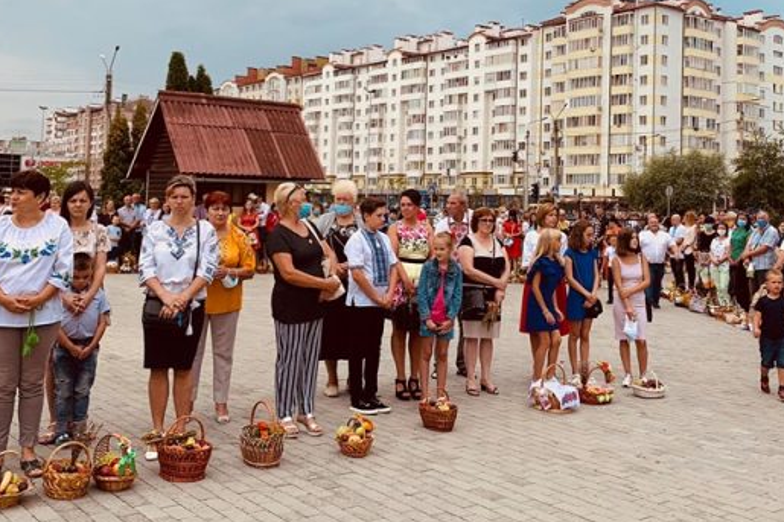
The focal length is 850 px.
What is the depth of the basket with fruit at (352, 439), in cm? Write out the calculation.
Endpoints: (355, 414), (355, 458)
True size ~ 34.1 cm
Size in the image = 458 - 414 = 44 px
Distance = focal length * true size / size in the image = 850 * 34.1 / 44 = 658.8 cm
